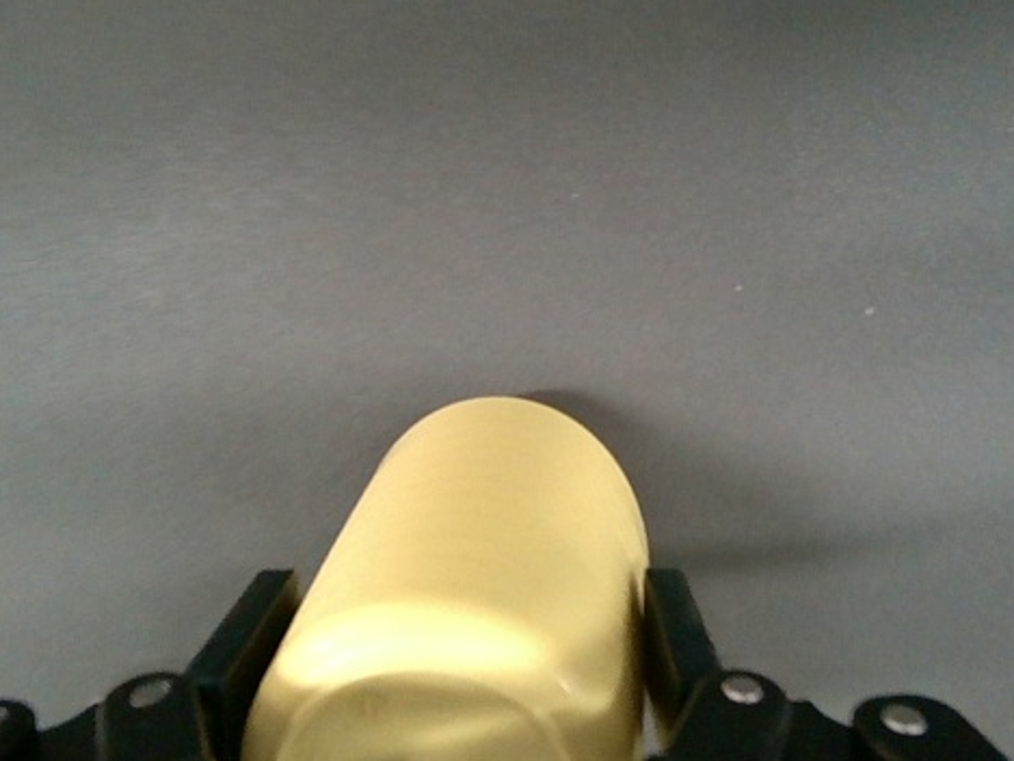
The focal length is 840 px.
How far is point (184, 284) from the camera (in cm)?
21.1
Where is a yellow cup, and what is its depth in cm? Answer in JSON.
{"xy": [450, 692], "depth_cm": 11.1}
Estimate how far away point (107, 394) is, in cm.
21.6
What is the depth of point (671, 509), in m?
0.20
